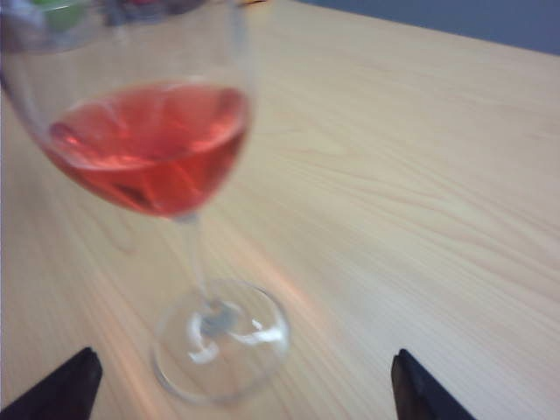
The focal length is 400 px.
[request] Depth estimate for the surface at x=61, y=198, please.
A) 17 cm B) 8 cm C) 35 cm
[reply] C)
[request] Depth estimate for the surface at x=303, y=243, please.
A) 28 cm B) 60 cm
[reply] A)
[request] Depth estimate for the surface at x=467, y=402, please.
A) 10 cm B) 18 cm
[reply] B)
